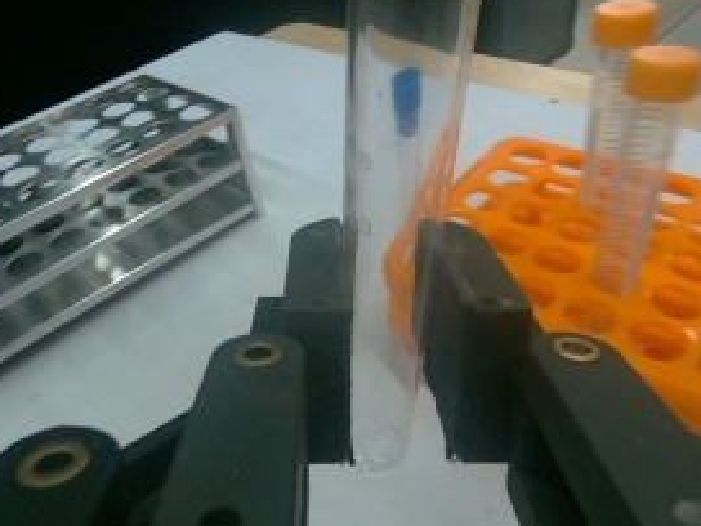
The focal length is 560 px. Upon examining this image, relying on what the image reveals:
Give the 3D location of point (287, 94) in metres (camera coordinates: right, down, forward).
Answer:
(-0.056, -0.148, 0.494)

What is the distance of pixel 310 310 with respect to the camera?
0.224ft

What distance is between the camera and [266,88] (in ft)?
1.658

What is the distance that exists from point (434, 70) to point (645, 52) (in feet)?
0.455

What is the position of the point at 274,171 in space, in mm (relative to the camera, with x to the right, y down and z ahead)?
(-54, -64, 396)

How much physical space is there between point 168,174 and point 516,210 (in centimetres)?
19.0

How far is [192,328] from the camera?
28.7 centimetres

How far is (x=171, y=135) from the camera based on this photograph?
0.967ft

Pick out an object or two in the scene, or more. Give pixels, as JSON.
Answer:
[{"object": "clear glass tube", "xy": [403, 197]}]

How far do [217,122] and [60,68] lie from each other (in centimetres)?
60.2

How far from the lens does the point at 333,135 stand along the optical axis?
42.6cm

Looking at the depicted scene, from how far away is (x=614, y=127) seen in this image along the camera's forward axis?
219 millimetres

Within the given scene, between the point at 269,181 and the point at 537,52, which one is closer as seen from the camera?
the point at 269,181

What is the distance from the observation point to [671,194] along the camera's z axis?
0.848ft

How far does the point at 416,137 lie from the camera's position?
66 mm

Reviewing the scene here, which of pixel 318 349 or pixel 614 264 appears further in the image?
pixel 614 264

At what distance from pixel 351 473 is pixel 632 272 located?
0.129 meters

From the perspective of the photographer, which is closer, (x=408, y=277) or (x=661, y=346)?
(x=408, y=277)
